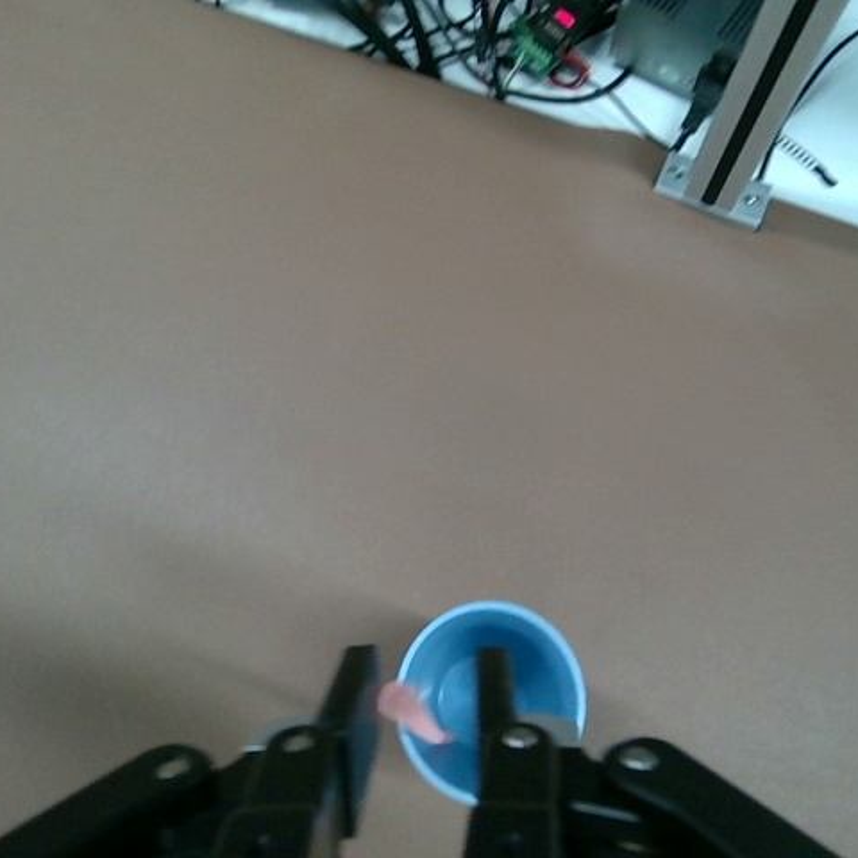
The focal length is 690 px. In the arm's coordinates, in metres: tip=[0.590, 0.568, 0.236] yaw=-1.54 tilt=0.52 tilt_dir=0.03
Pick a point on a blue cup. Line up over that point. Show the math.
Blue cup: at (440, 662)
Spot straight below the gripper: (448, 705)
Offset right in the picture ≈ -0.004 m
Offset up in the picture ≈ 0.021 m
Picture right, in the arm's axes = (cos(yaw), sin(yaw)) = (cos(-1.54), sin(-1.54)) = (0.031, -1.000)
Picture up, in the arm's axes = (-sin(yaw), cos(yaw)) = (1.000, 0.031)
Move = offset right × picture right + offset up × picture up = -0.004 × (0.031, -1.000) + 0.021 × (1.000, 0.031) = (0.021, 0.005) m
Target = tip + move = (0.590, 0.568) + (0.021, 0.005) = (0.611, 0.573) m
Distance to move = √(0.021² + 0.005²) = 0.022 m
Lined up already (within 0.02 m)? 0.022 ≥ 0.02, so no
